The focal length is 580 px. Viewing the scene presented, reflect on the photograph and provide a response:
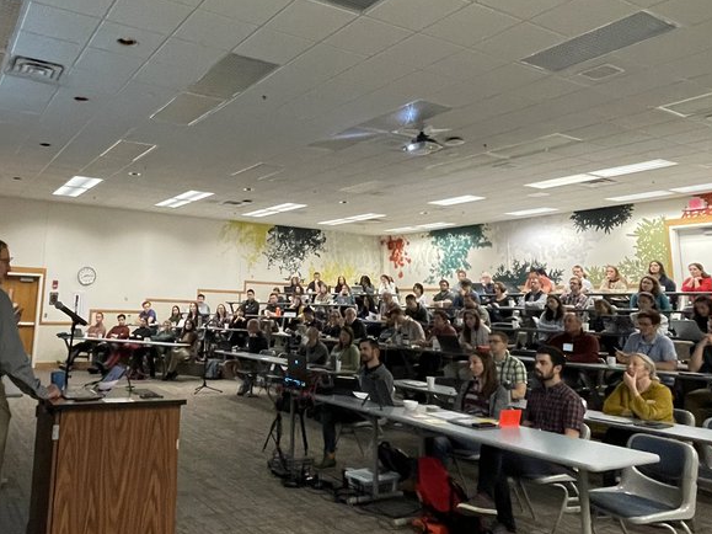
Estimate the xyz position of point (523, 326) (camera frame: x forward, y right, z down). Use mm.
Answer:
(8684, 2161, 749)

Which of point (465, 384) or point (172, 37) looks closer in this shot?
point (172, 37)

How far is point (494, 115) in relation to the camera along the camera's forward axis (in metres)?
7.01

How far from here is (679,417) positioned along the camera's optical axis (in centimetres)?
578

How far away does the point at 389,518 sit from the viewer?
4.45 metres

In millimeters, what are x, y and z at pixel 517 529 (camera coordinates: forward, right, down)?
(4433, 1012, 1744)

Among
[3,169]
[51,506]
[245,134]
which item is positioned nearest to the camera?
[51,506]

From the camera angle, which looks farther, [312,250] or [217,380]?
[312,250]

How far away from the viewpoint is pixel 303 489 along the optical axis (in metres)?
4.98

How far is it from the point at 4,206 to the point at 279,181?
21.8 ft

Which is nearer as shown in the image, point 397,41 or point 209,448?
point 397,41

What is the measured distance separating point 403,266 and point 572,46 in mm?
13097

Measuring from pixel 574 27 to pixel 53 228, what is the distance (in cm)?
1153

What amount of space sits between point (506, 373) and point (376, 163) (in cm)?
473

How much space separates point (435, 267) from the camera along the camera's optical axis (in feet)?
56.7

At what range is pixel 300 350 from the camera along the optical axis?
719 centimetres

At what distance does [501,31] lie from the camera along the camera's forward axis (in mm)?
4861

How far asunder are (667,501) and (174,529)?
275 cm

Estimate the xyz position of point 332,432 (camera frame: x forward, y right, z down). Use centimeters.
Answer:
(572, -29, 153)

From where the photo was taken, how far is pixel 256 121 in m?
6.85

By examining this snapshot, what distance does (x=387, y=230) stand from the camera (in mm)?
17340

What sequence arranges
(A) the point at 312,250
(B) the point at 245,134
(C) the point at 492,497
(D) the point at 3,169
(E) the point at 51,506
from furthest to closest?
1. (A) the point at 312,250
2. (D) the point at 3,169
3. (B) the point at 245,134
4. (C) the point at 492,497
5. (E) the point at 51,506

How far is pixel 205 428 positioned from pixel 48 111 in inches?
169
